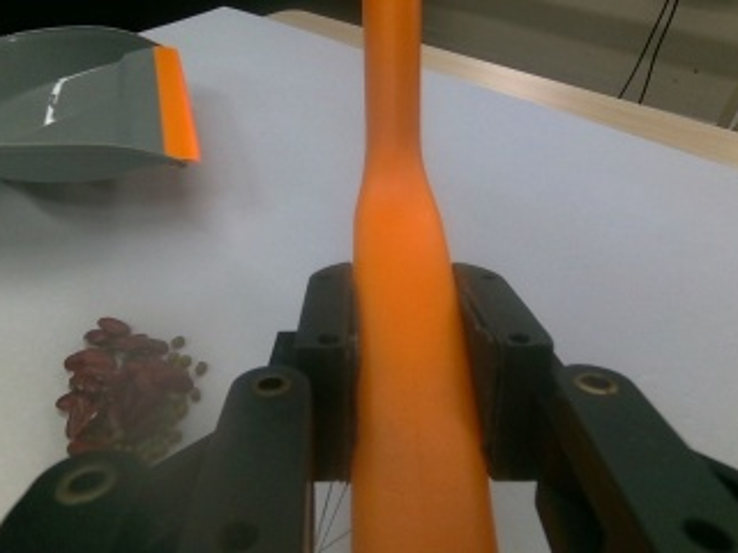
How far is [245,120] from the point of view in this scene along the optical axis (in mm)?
370

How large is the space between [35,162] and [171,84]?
9.9 centimetres

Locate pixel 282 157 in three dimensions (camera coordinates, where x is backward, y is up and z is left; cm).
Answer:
(-33.1, 7.9, 5.7)

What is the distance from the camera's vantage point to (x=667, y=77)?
4.087 ft

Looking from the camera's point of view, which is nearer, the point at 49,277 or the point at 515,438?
the point at 515,438

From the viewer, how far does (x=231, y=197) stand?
297 millimetres

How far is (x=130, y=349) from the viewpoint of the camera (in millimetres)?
212

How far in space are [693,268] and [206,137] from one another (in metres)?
0.309

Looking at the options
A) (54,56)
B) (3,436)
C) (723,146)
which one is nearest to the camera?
(3,436)

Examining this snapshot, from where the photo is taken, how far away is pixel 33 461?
0.176 meters

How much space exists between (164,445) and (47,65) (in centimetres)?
30.2

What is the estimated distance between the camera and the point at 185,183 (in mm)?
308

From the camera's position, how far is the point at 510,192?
301 millimetres

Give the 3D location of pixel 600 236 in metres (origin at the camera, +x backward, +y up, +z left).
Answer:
(-0.271, 0.022, -0.124)

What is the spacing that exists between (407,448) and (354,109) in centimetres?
34.2

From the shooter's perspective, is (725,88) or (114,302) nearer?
(114,302)

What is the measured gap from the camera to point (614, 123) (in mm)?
405

